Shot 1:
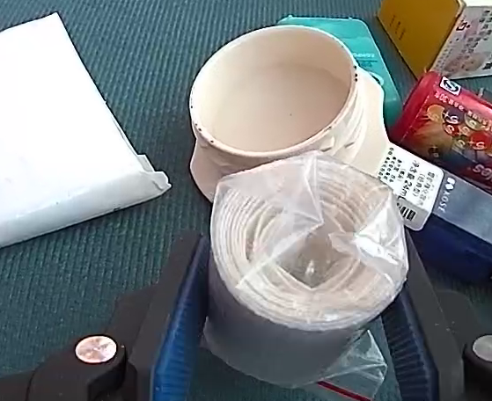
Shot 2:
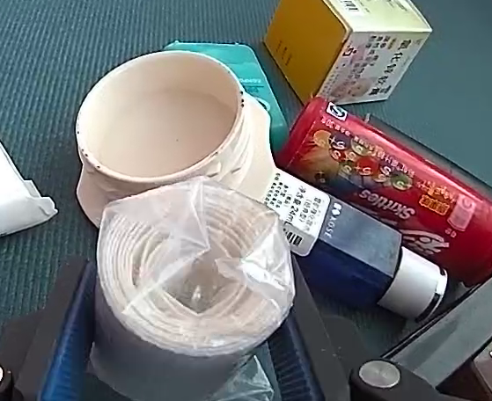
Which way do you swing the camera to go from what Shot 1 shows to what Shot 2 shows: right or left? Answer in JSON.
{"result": "right"}
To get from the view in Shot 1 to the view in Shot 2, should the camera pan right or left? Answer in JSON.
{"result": "right"}
